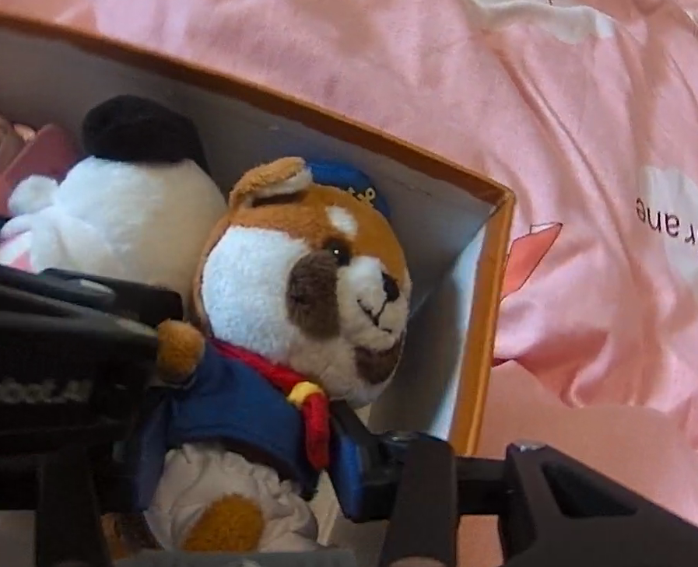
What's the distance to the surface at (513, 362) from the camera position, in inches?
I'd estimate 10.7 inches.
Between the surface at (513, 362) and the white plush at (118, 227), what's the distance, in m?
Best guess: 0.196 meters.
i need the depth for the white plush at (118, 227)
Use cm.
Around 14.7 centimeters.
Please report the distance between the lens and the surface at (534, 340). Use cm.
About 27.6 centimeters.
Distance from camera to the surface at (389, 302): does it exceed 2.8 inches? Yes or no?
Yes
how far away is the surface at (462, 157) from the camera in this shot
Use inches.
Close to 12.1 inches.
